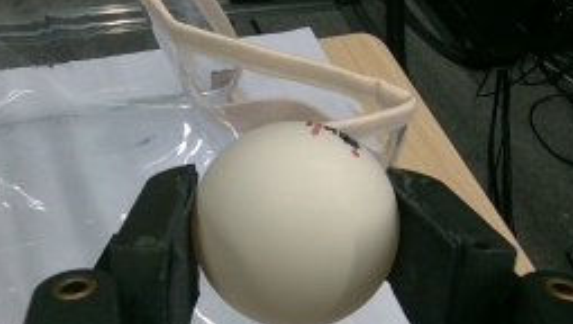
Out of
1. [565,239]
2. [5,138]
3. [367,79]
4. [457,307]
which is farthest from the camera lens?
[565,239]

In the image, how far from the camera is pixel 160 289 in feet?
0.225

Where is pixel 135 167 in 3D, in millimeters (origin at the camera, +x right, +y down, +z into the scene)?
(-112, 4, 355)

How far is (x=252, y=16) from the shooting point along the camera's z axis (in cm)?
136.3

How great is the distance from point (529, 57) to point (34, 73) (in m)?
1.643

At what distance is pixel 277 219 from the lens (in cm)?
8.0

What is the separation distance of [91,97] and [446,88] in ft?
4.191

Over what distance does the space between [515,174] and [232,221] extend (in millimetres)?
1438

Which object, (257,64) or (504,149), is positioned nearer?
(257,64)

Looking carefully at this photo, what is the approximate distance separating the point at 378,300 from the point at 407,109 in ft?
0.716

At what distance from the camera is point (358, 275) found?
0.083 metres

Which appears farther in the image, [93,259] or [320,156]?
[93,259]

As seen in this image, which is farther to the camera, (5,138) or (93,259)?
(5,138)

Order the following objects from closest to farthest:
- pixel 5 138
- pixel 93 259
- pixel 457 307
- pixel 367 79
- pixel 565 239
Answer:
1. pixel 457 307
2. pixel 367 79
3. pixel 93 259
4. pixel 5 138
5. pixel 565 239

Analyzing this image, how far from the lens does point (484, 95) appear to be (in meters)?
1.509

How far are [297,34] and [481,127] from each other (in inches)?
43.29

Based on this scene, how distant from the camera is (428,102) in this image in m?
1.425

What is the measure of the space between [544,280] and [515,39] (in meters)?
1.635

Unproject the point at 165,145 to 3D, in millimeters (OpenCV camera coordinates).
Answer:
(-94, -13, 372)

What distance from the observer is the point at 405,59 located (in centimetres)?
143.0

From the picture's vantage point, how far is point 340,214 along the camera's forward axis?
0.082m

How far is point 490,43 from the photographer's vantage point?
1499mm

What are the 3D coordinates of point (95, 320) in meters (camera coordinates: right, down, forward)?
(-0.024, 0.020, 0.059)
